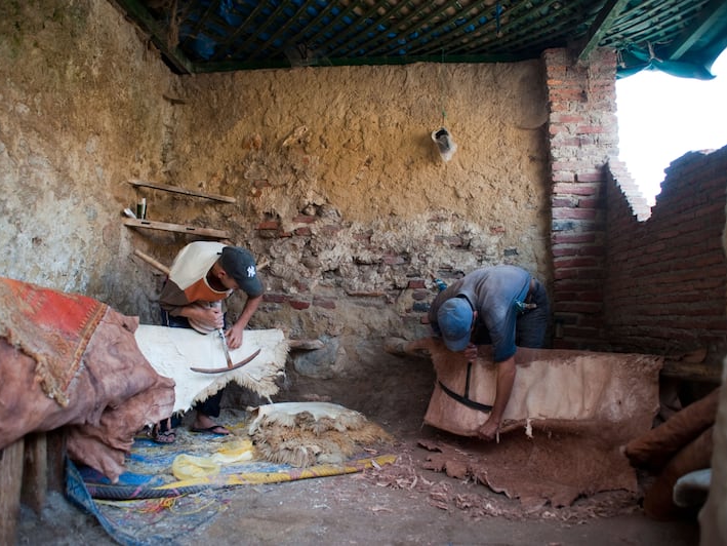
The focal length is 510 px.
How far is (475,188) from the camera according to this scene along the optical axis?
12.5 feet

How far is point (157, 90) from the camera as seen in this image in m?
4.06

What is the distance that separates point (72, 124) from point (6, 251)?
3.14 feet

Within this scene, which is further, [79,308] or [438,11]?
[438,11]

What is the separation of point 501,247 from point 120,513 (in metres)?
2.87

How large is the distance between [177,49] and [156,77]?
287 mm

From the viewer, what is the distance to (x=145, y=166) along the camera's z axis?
397cm

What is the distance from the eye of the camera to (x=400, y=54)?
3987mm

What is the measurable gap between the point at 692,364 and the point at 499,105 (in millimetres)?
2278

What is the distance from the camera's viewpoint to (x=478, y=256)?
3.75 metres

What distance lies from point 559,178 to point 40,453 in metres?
3.42

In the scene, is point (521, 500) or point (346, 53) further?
point (346, 53)

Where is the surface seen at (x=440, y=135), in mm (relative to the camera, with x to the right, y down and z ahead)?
(570, -1018, 3776)

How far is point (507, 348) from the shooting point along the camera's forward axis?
2798 millimetres

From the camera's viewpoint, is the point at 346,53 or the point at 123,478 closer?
the point at 123,478

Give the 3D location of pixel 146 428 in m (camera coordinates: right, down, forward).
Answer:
(-1.36, 0.97, 3.12)

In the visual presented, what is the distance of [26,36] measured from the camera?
2.75 metres

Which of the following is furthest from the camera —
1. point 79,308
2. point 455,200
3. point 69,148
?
point 455,200

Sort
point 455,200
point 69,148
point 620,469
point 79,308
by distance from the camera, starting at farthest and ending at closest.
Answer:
point 455,200
point 69,148
point 620,469
point 79,308

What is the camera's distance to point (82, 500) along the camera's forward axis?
1889 mm

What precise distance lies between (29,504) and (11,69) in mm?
2215

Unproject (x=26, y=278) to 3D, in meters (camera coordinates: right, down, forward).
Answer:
(-1.89, 0.03, 2.78)

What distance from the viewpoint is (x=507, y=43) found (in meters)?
3.76
